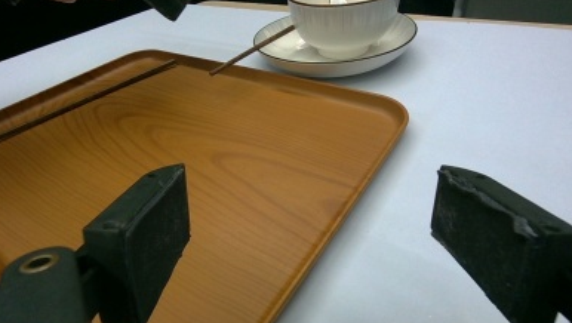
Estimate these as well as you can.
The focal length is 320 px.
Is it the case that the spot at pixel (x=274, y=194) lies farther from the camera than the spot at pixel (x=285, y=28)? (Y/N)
N

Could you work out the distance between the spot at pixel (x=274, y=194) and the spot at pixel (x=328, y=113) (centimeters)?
10.7 centimetres

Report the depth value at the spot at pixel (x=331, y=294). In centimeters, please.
16.0 centimetres

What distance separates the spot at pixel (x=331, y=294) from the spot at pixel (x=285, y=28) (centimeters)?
30.7 centimetres

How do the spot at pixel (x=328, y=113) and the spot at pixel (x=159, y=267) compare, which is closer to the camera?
the spot at pixel (x=159, y=267)

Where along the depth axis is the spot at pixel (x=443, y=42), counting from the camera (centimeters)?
39.0 centimetres

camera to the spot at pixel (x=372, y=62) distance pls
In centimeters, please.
31.2 centimetres

